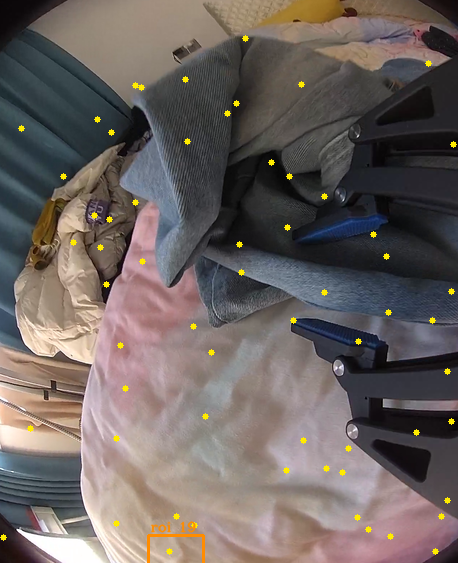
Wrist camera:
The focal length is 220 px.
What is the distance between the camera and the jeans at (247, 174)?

11.8cm

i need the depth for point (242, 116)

8.9cm

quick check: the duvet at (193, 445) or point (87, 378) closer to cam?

the duvet at (193, 445)

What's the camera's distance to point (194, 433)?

13.0cm

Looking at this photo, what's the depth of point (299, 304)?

14.7cm

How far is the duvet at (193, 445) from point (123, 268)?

21.6cm

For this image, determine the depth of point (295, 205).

11.2cm

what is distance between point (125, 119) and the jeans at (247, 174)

177.5cm

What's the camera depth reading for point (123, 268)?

25.9cm

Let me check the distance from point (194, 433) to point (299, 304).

12.0cm

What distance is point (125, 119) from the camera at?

119.3cm

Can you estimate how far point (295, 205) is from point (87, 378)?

127.7cm

